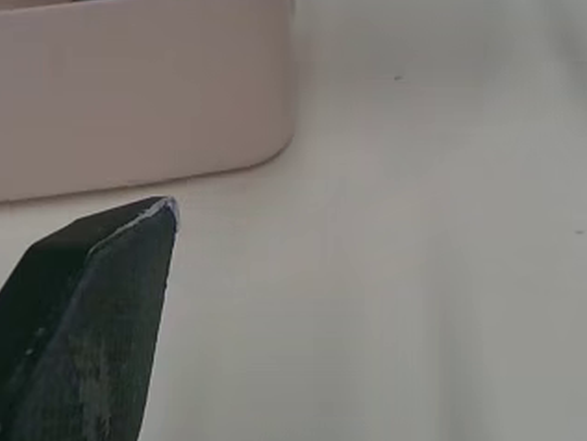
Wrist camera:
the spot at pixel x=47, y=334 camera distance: 6.5 centimetres
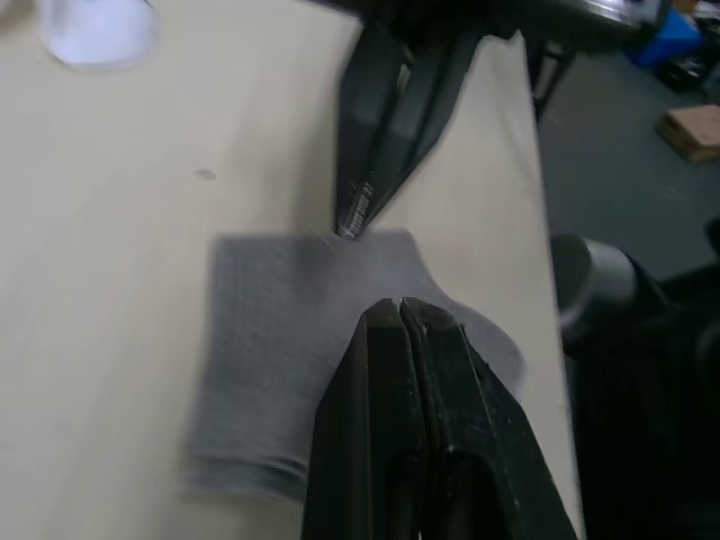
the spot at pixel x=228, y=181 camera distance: 19.7 centimetres
